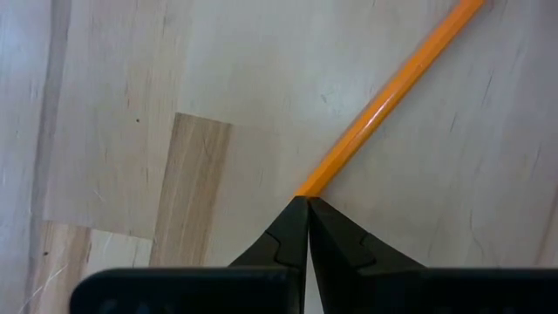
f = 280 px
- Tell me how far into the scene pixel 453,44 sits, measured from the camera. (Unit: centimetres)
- Roughly 9.5cm
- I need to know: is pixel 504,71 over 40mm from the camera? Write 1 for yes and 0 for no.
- 1
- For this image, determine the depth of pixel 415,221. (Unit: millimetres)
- Roughly 105mm
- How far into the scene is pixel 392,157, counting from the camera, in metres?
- Roughly 0.101m
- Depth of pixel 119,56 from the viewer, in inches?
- Roughly 3.6in
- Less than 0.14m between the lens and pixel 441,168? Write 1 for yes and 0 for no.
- 1
